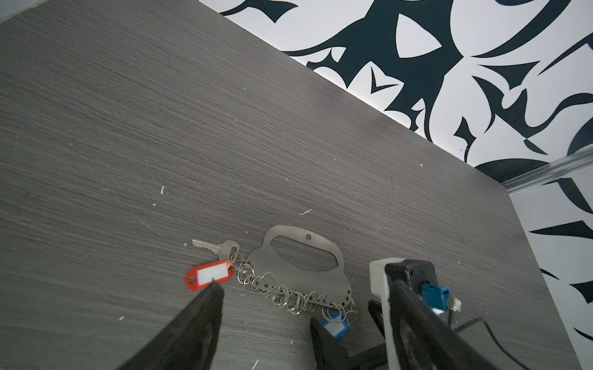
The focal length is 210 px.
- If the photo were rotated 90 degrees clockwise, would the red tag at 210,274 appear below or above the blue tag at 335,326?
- Above
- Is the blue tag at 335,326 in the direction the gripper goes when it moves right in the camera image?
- Yes
